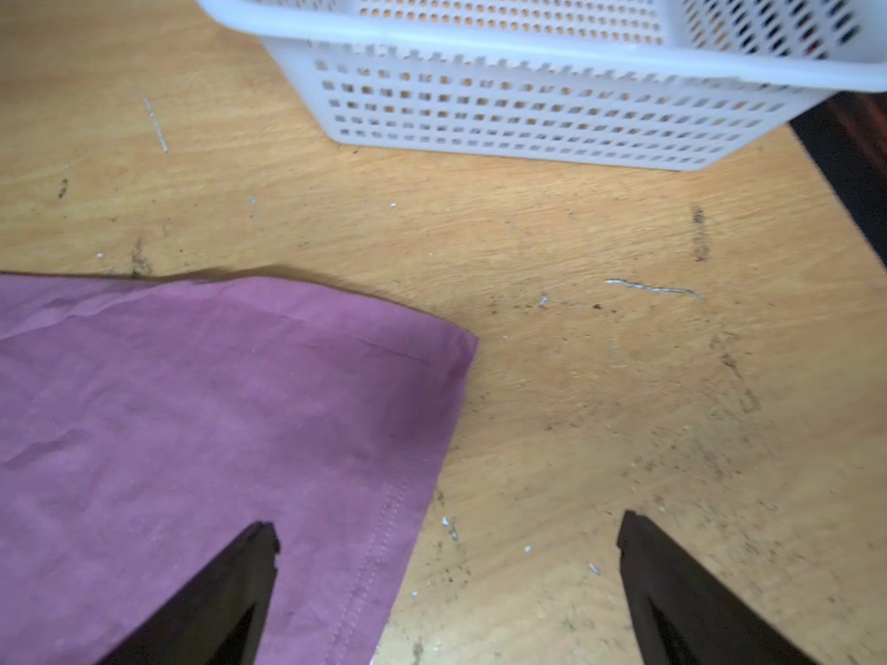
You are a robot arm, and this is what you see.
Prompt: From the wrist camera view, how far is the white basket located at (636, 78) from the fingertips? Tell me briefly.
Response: Close to 21.2 cm.

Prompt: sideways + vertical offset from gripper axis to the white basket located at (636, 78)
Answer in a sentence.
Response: Go 9.7 cm right and 10.7 cm up.

